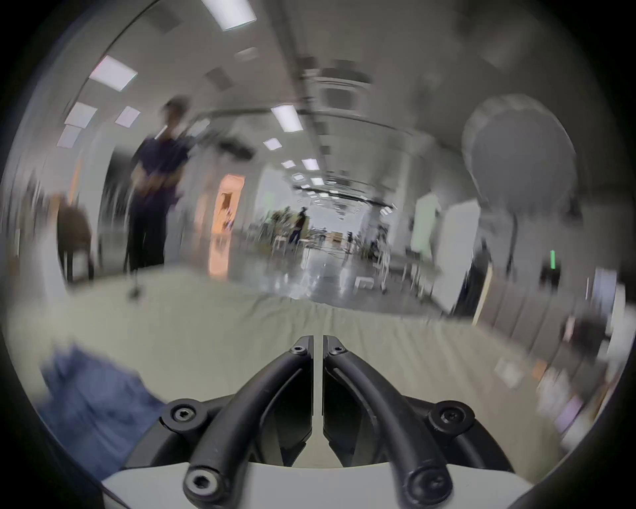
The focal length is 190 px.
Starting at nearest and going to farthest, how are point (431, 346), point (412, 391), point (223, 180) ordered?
point (412, 391) < point (431, 346) < point (223, 180)

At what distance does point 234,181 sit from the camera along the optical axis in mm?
6277

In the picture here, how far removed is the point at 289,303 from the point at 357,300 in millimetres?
1910

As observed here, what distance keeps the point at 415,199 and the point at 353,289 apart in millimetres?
3869

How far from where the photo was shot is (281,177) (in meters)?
6.285

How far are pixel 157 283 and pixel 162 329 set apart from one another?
1.195 ft

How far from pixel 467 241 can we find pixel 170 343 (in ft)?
10.690

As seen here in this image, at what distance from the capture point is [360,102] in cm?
260.8

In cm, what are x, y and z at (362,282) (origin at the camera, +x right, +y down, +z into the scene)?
(76.6, 46.5, 319.4)

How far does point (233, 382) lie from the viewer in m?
0.350

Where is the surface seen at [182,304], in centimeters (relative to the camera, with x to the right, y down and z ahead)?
(-52.2, 18.8, 58.9)

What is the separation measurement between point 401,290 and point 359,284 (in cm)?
116.0

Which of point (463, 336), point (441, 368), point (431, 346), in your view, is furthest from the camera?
point (463, 336)

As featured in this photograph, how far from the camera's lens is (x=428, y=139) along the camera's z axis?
3.352 metres

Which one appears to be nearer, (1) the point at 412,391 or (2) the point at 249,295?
(1) the point at 412,391

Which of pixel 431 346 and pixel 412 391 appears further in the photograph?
pixel 431 346

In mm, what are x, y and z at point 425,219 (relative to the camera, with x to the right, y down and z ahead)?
(2414, -815, 3773)

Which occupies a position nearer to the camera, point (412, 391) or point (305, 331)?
point (412, 391)

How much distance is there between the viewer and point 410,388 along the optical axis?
0.417 meters

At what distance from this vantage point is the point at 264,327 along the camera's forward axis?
63.1 centimetres

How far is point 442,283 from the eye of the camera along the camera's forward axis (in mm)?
2751

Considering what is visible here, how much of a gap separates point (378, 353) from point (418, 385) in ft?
0.640

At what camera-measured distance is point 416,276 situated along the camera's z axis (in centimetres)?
404.8
